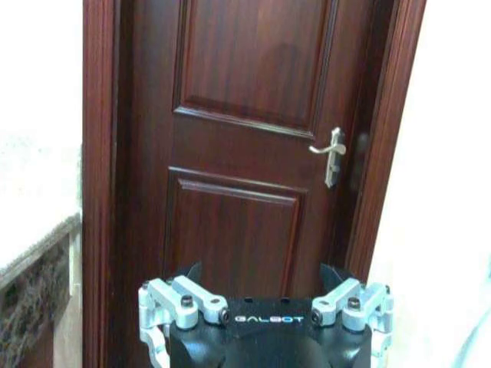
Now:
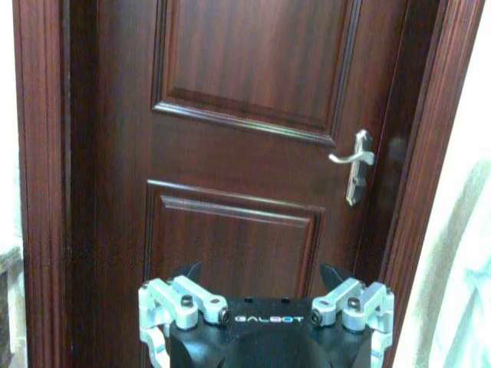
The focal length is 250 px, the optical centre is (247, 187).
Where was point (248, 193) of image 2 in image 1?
[247, 177]
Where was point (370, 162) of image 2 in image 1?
[343, 153]
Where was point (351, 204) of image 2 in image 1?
[329, 186]
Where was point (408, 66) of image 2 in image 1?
[370, 78]
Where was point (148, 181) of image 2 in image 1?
[169, 167]
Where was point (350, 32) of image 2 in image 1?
[326, 52]
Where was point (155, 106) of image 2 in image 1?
[175, 110]
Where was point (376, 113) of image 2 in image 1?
[347, 114]
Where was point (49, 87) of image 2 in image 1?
[103, 97]
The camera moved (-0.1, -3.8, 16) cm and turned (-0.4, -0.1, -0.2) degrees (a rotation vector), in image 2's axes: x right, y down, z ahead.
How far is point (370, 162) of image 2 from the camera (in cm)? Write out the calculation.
Match in image 1: (343, 153)
Lens distortion: small, but non-square pixels can throw off triangulation
Depth ≈ 56.4 cm
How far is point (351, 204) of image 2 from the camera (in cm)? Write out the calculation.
Match in image 1: (329, 186)
Lens distortion: small
With the camera's turn undone = (329, 186) rotated by (0.4, 0.1, 0.2) degrees = (329, 185)
Parallax in x = 329 − 351 = -22 px
Pixels from centre = 329 − 247 = 82 px
Depth = (focal length × move right − pixels from centre × move ahead) / parallax = (250 × (-0.1) − 82 × 16) / (-22) = (-25 − 1312) / (-22) = -1337 / (-22) = 60.8 cm
